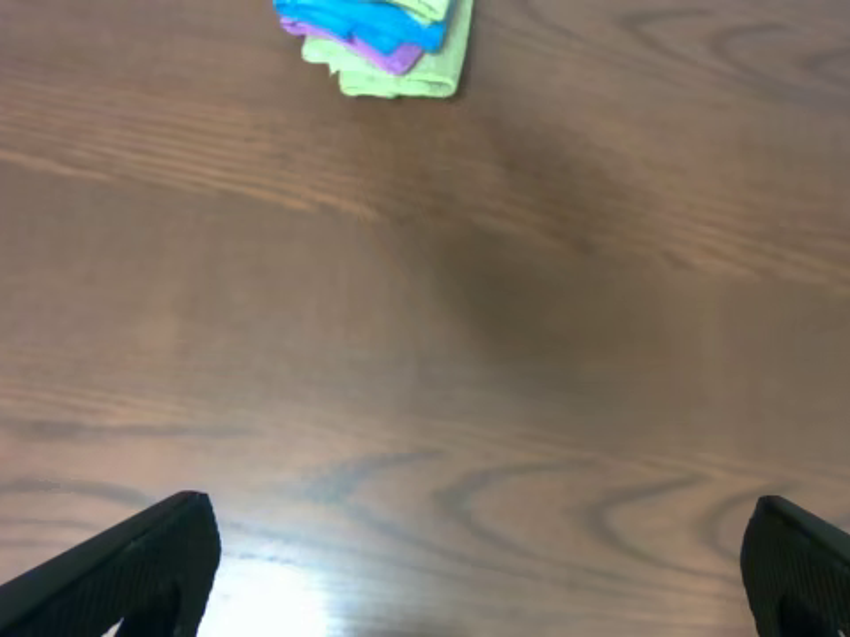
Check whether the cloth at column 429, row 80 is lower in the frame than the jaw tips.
No.
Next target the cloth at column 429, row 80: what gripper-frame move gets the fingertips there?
It's 3.8 cm left, 4.2 cm up and 43.5 cm forward.
